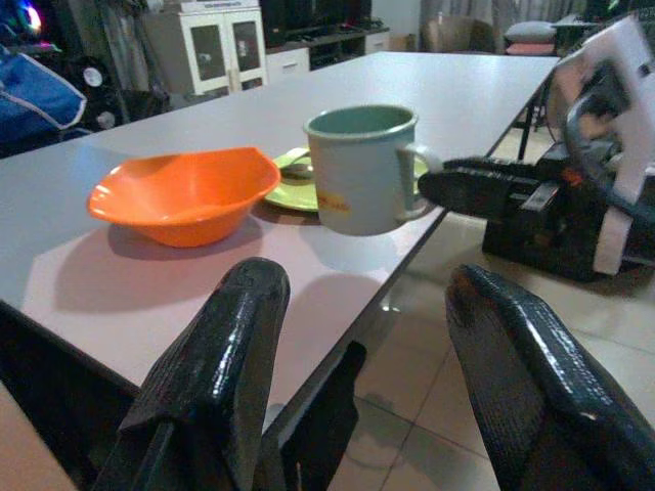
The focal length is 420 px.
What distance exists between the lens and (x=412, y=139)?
271 mm

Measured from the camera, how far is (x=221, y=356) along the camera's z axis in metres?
0.063

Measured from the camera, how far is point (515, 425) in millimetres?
69

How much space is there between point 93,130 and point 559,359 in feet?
3.402

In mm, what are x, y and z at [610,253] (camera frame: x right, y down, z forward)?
(126, 3, 186)

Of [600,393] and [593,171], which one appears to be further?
[593,171]

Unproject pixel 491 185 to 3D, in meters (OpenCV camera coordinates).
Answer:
(0.090, -0.034, 0.231)

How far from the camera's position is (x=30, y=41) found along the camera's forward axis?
989mm

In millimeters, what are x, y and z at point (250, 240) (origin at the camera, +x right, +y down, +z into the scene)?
(-76, -6, 404)

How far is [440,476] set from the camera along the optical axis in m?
0.878

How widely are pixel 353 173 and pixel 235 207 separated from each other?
0.137m

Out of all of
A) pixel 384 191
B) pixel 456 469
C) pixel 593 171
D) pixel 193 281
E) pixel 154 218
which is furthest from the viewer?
pixel 456 469

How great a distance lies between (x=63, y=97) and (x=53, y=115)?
0.134 ft

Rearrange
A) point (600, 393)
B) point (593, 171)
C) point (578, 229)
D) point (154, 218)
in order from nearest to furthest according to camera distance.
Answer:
point (600, 393) → point (593, 171) → point (578, 229) → point (154, 218)

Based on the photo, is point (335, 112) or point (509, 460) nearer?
point (509, 460)

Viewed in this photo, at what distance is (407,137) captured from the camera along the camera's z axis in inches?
10.30

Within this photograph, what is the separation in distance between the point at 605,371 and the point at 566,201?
165 millimetres

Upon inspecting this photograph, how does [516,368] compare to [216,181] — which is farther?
[216,181]

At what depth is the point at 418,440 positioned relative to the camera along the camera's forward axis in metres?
0.941

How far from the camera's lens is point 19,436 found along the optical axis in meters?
0.284

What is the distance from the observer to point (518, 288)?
79 mm

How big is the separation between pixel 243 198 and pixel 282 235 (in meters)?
0.073

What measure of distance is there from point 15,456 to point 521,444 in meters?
0.342
